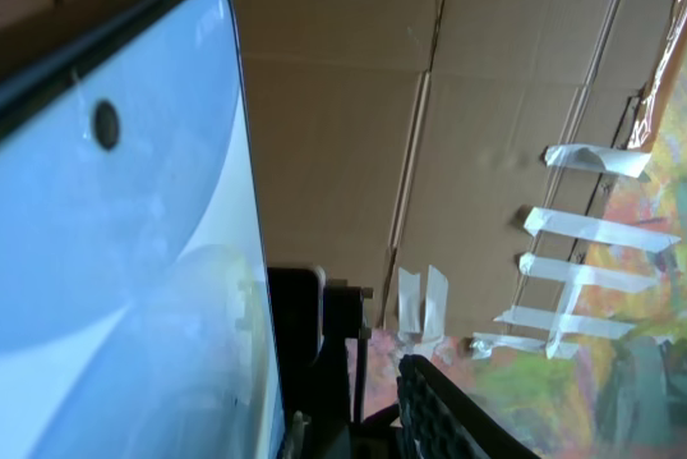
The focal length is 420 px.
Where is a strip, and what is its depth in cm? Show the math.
Location: (589, 157)
Endpoints: (545, 152), (645, 165)
Size in pixels = √((645 - 545)² + (165 - 152)²) = 101 px
Actual size ≈ 20.5 cm
Distance = focal length × actual size / size in pixels = 420 × 20.5 / 101 = 85.2 cm
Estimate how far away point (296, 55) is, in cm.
81.8
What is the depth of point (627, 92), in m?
0.79
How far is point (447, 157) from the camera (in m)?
0.87
